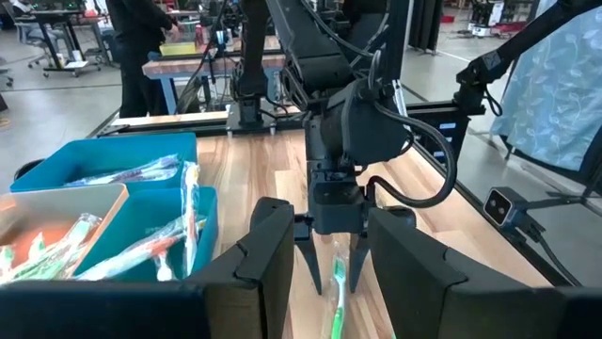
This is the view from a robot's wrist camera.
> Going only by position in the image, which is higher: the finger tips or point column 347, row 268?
In the image, the finger tips appear higher than point column 347, row 268.
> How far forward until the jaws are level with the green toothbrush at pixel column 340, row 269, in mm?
The gripper's remaining advance to be level with the green toothbrush at pixel column 340, row 269 is 226 mm.
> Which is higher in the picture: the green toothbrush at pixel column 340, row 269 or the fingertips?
The fingertips are higher in the picture.
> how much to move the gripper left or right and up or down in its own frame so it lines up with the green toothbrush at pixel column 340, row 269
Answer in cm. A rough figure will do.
The in-plane displacement from the gripper axis to the green toothbrush at pixel column 340, row 269 amounts to 4 cm right and 19 cm down.
